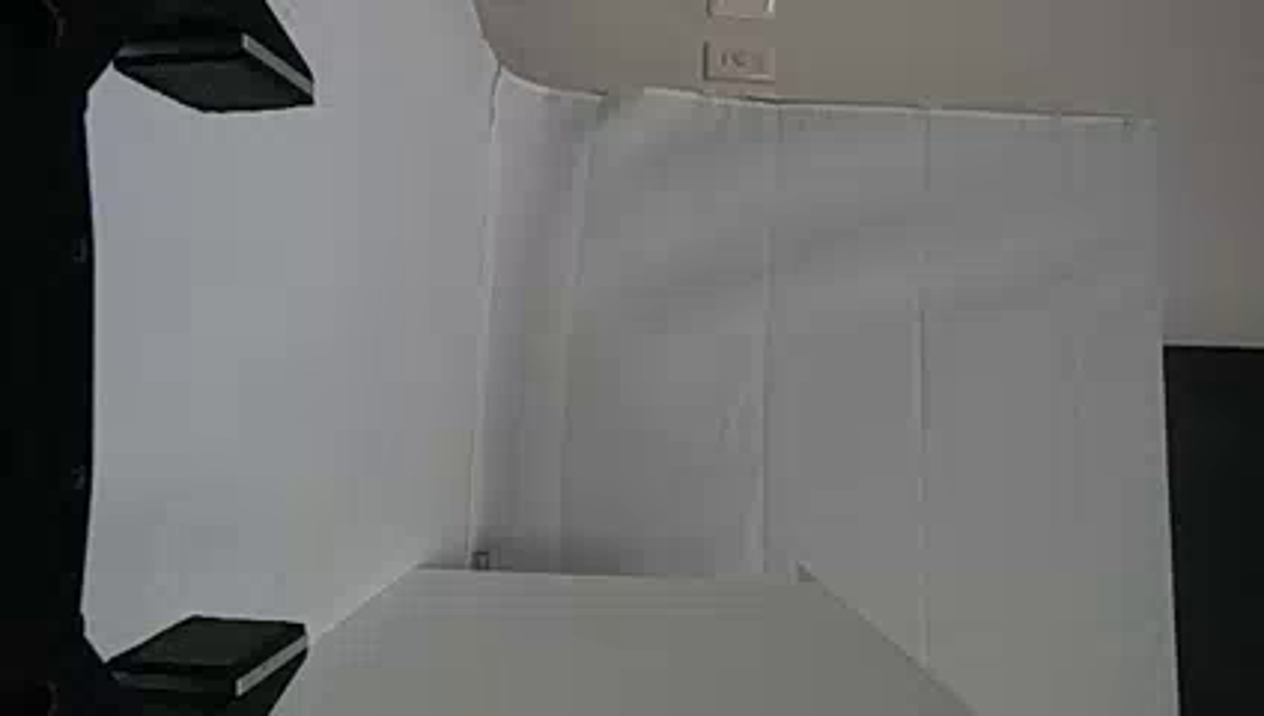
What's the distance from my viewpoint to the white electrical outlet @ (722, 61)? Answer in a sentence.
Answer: I'd say 110.2 cm.
